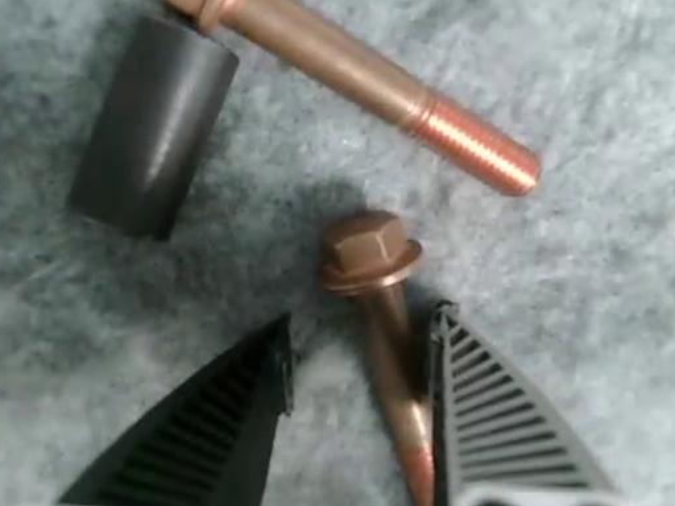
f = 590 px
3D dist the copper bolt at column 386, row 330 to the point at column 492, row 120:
4.5 cm
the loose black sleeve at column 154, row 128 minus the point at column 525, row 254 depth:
-2.7 cm
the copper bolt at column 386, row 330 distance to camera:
11.3 cm
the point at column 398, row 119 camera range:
10.7 cm
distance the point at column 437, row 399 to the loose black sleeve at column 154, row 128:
6.7 cm
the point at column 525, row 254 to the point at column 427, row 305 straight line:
2.2 cm
